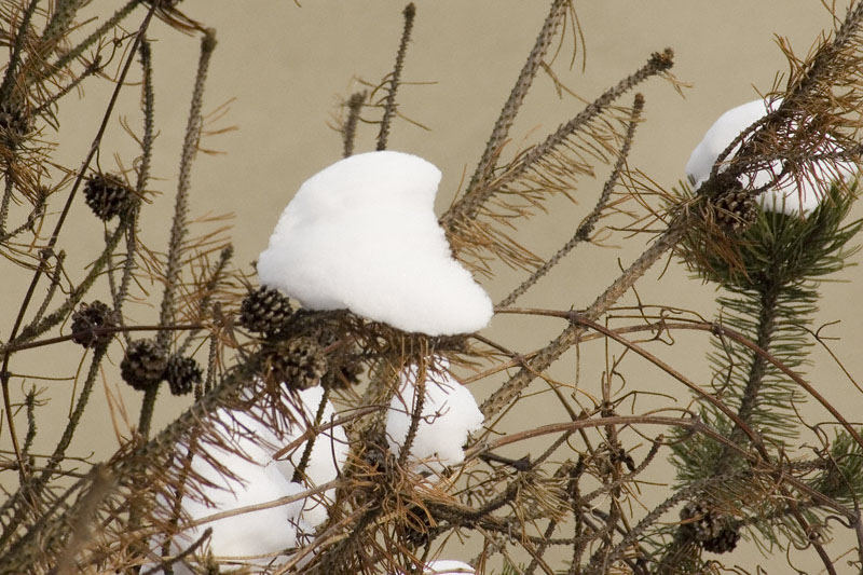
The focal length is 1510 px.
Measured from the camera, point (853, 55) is 131 centimetres away.
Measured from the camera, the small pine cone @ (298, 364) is 104 centimetres away.
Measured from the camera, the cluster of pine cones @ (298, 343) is 105 centimetres away.
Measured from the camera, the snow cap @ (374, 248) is 106 centimetres away.
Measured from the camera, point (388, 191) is 109 centimetres away.
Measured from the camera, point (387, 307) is 104 centimetres away.
